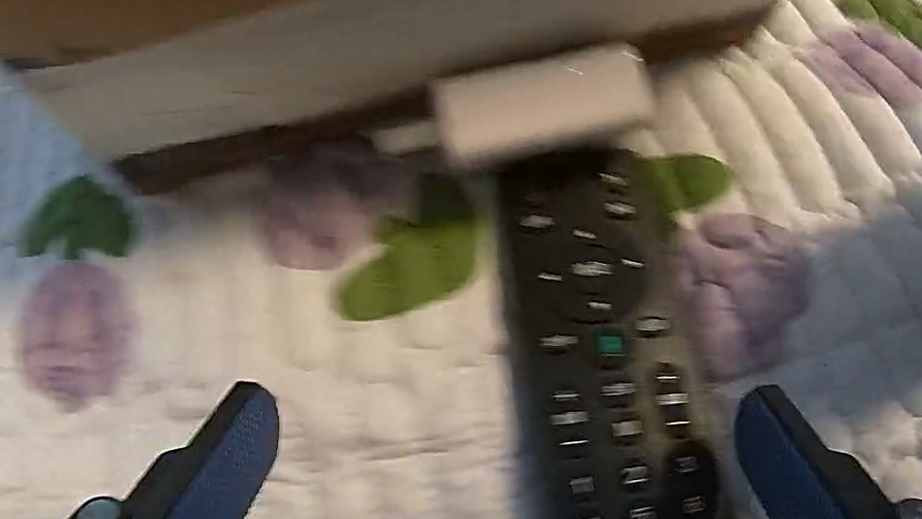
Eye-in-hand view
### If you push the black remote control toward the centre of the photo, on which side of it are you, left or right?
right

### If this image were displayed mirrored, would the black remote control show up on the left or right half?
left

